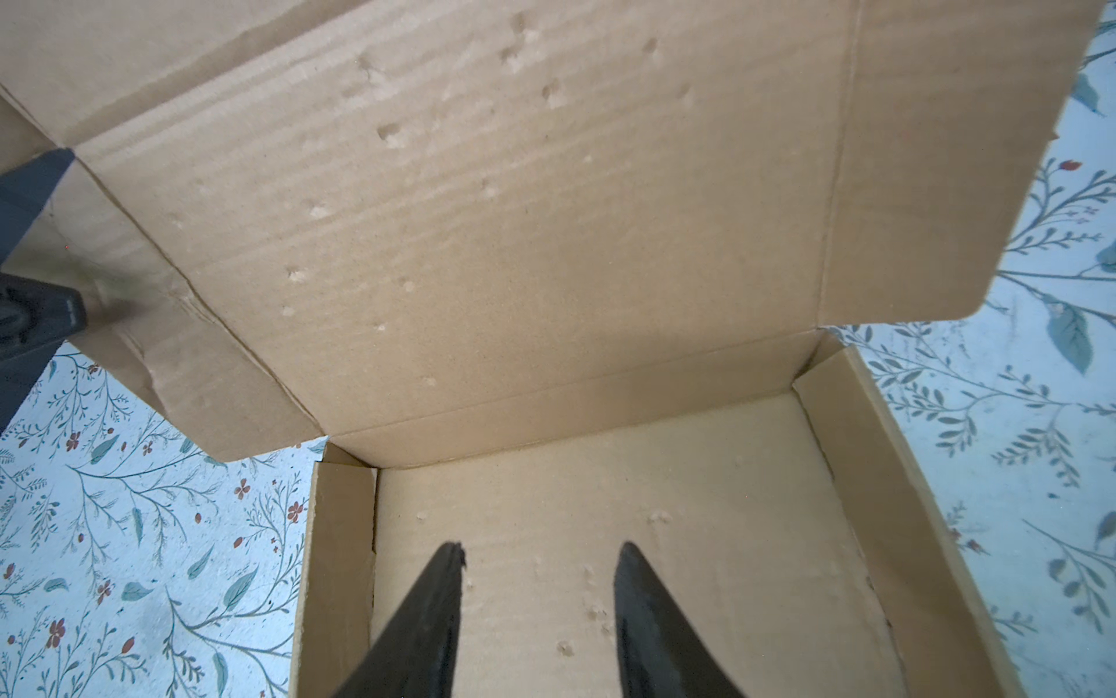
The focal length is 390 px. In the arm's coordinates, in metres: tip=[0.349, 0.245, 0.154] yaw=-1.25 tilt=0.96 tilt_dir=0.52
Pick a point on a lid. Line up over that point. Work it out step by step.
Lid: pixel (544, 211)
Going straight down, the gripper lands at: (606, 554)
Gap right in the image ≈ 0.005 m (measured in the arm's xy plane; from this camera angle, the point appears left of the landing spot)
Gap up in the image ≈ 0.104 m
Image right, in the arm's axes = (cos(yaw), sin(yaw)) = (cos(-1.25), sin(-1.25)) = (0.315, -0.949)
Image up, in the arm's axes = (-sin(yaw), cos(yaw)) = (0.949, 0.315)
Move = gap right × image right + gap up × image up = 0.005 × (0.315, -0.949) + 0.104 × (0.949, 0.315) = (0.100, 0.028) m
Target = tip + move = (0.349, 0.245) + (0.100, 0.028) = (0.449, 0.273) m
Distance to move = √(0.100² + 0.028²) = 0.104 m
Lined up to begin with (within 0.02 m)? 0.104 ≥ 0.02, so no
